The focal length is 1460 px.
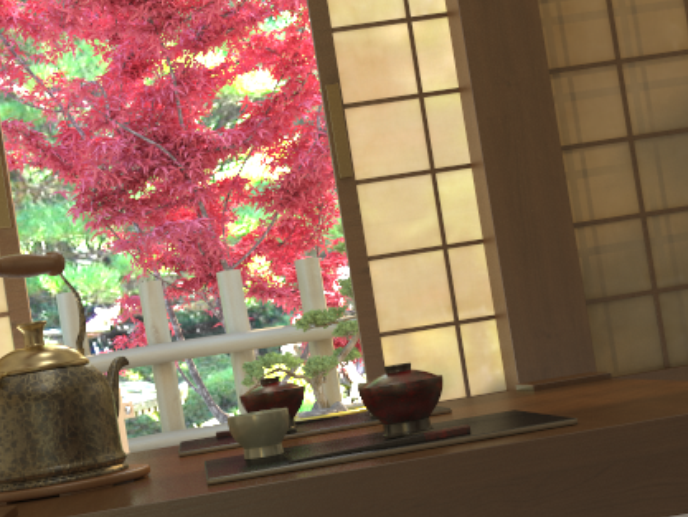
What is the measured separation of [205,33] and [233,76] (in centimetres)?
140

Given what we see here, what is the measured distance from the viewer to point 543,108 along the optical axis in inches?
183

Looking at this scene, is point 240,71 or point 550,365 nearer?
point 550,365

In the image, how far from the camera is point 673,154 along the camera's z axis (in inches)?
188

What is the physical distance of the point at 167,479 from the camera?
168cm

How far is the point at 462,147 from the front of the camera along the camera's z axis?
4.82 metres

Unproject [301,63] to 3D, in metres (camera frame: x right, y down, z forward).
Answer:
(-0.24, -1.10, 8.33)

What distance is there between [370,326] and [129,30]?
3.17 meters

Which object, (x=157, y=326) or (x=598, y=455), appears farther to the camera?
(x=157, y=326)

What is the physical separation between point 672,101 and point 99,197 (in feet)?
12.5

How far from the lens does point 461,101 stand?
15.8 ft

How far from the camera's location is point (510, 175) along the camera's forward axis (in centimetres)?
462

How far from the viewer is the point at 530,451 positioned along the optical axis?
146cm

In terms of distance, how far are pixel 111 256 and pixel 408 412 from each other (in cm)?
926

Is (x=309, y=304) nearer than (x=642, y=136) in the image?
No

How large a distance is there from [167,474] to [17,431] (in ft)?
0.62

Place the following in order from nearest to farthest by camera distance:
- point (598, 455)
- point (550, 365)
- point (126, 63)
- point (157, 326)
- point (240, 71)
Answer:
point (598, 455) < point (550, 365) < point (157, 326) < point (126, 63) < point (240, 71)

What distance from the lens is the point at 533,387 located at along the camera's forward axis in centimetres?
235

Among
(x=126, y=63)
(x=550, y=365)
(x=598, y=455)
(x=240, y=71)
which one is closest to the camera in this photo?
(x=598, y=455)

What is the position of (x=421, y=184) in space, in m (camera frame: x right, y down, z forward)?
(0.25, -0.24, 4.79)

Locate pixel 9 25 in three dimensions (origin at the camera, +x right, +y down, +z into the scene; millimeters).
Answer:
(-1841, -1274, 8094)

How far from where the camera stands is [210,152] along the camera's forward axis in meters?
7.68

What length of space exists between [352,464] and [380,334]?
3243 mm
